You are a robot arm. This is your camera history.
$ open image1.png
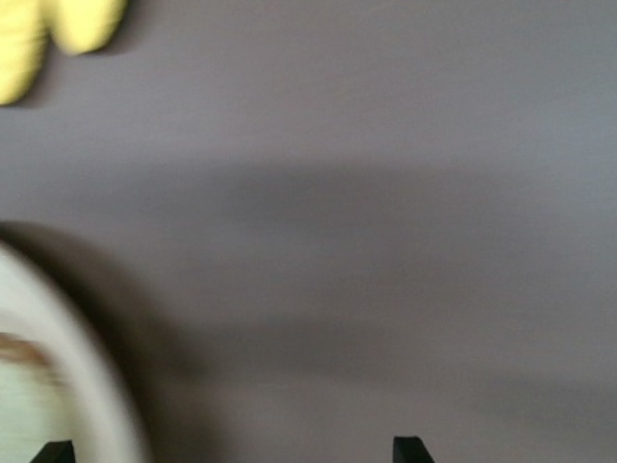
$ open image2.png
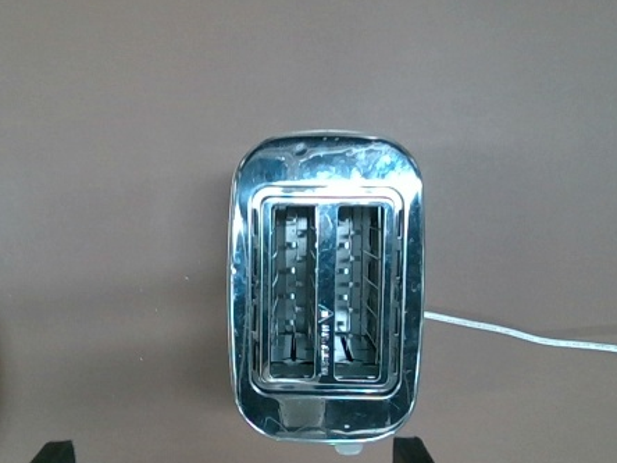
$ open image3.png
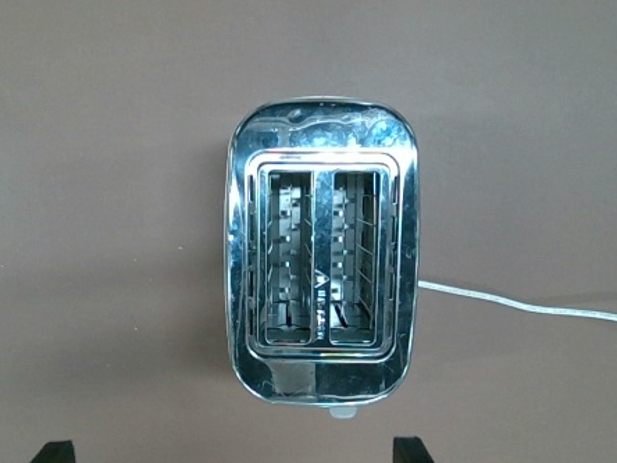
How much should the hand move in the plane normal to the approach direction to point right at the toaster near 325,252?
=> Move 0.056 m to the right and 0.030 m up.
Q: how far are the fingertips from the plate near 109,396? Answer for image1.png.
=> My estimate: 0.160 m.
